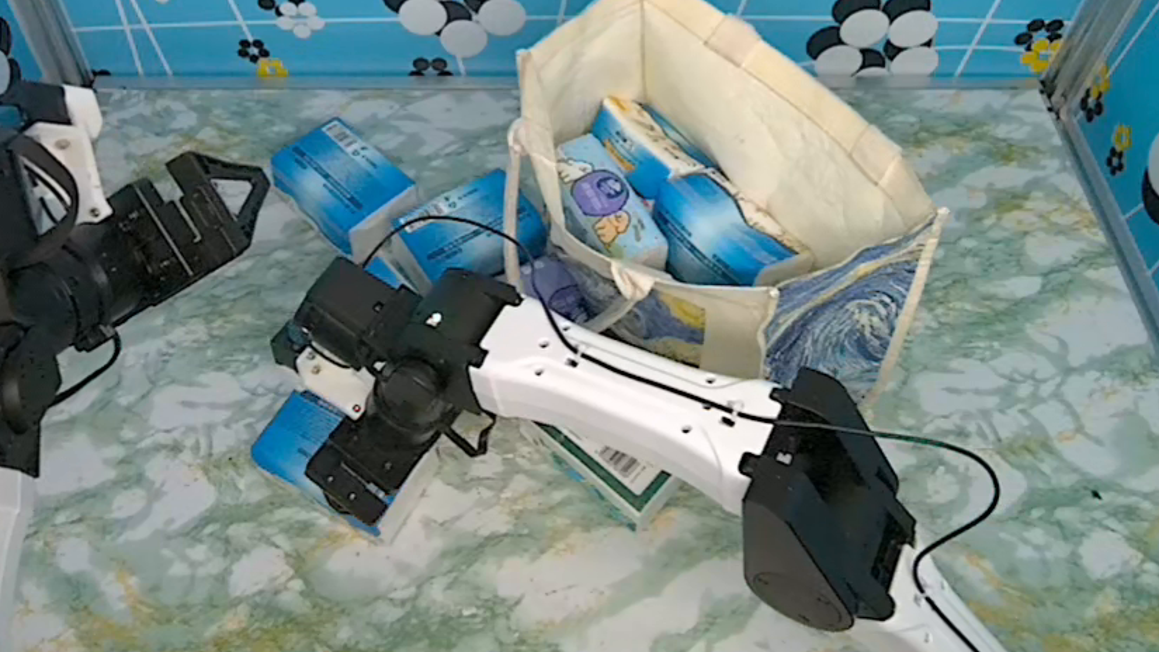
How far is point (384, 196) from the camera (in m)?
1.038
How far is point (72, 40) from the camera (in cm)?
121.3
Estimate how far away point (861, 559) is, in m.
0.583
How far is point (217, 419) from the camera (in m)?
0.962
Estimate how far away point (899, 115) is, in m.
1.202
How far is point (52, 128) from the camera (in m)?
0.589
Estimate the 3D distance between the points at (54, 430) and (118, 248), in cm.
47.8
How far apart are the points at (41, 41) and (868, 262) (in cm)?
94.2
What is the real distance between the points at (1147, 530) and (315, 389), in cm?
72.0
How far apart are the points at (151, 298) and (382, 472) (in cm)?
25.3
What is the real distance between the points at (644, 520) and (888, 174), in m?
0.350
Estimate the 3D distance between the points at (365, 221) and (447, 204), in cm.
8.3
